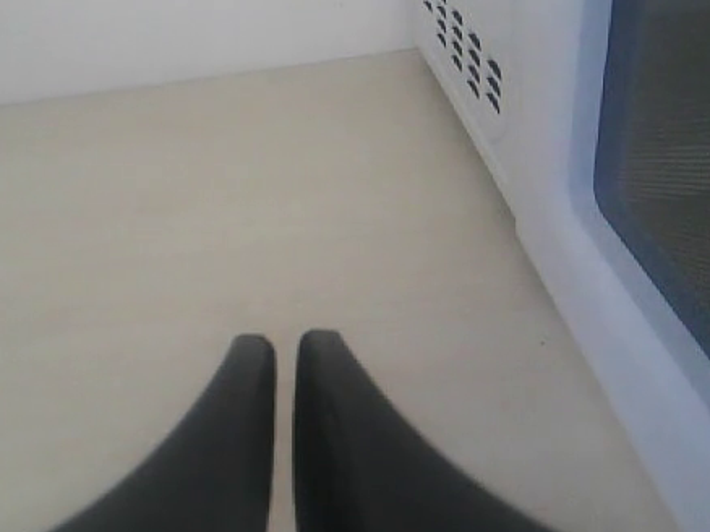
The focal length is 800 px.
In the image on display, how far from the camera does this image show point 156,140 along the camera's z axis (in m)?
0.55

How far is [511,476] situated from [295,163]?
0.856ft

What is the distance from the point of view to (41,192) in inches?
20.11

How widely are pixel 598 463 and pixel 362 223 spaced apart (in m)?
0.19

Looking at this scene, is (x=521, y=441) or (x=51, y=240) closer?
(x=521, y=441)

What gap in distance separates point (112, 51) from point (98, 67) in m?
0.02

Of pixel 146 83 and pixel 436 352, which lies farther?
pixel 146 83

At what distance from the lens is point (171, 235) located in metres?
0.46

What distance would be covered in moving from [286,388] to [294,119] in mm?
465

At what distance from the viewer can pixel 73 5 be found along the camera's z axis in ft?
1.85

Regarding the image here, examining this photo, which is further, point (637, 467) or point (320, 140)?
point (320, 140)

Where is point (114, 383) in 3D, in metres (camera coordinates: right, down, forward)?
(-0.112, 0.055, 0.370)

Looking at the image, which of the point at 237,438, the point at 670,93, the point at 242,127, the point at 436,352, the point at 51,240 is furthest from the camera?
the point at 242,127

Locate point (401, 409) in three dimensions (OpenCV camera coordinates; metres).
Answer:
(0.019, 0.060, 0.347)

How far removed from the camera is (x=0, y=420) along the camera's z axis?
14.04 inches

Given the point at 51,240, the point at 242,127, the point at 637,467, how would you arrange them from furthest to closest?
the point at 242,127
the point at 51,240
the point at 637,467

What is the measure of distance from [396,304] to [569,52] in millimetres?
147

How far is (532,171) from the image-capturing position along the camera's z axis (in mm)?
381

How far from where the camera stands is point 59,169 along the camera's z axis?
0.53m

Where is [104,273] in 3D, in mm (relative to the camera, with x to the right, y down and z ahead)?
(-139, 4, 437)

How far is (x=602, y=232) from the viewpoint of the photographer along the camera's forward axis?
34.1 cm

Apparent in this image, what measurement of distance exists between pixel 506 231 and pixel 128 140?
280 mm

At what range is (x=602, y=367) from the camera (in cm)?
34.6
